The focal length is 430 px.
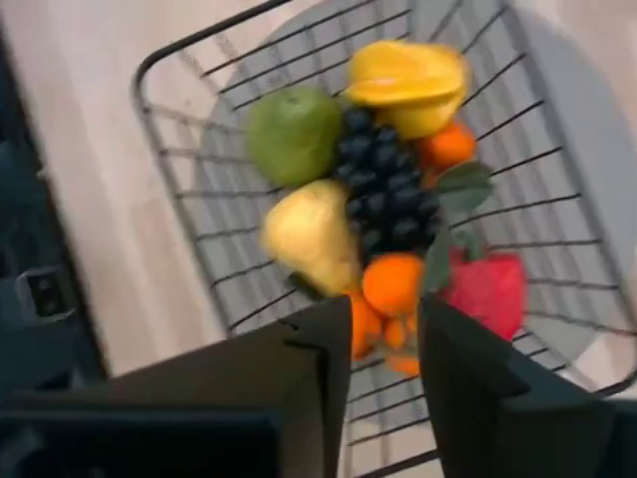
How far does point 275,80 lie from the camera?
37.2cm

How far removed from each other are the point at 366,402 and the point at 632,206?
27.8 cm

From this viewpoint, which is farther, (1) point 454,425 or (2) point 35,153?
(2) point 35,153

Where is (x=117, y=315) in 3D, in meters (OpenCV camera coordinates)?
(-0.185, 0.070, 0.403)

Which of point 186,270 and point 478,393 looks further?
point 186,270

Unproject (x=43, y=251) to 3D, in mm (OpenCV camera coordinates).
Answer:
(-249, 12, 398)

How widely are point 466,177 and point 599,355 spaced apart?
19.3 cm

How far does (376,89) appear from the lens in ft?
0.95

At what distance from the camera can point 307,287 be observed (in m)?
0.35

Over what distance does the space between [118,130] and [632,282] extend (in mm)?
467

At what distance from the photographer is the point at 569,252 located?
0.34 meters

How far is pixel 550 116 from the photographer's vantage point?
1.126 feet

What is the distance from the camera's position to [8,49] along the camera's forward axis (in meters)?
0.41

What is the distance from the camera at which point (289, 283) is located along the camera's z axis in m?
0.36

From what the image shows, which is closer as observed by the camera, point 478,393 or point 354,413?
point 478,393

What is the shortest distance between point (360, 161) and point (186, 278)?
0.20 meters

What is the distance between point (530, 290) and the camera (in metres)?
0.35

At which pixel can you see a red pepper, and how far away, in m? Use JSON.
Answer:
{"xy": [489, 292], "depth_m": 0.291}
